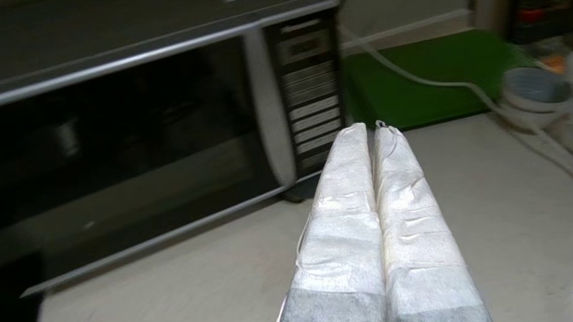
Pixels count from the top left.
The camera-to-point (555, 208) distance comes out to 0.506 meters.
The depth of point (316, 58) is 0.462 meters.
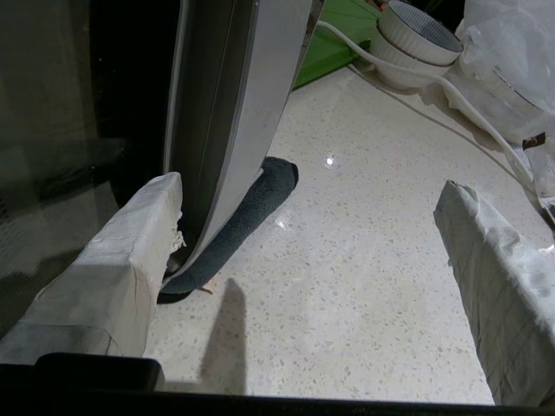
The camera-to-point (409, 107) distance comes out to 0.478 meters.
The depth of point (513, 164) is 0.461 meters.
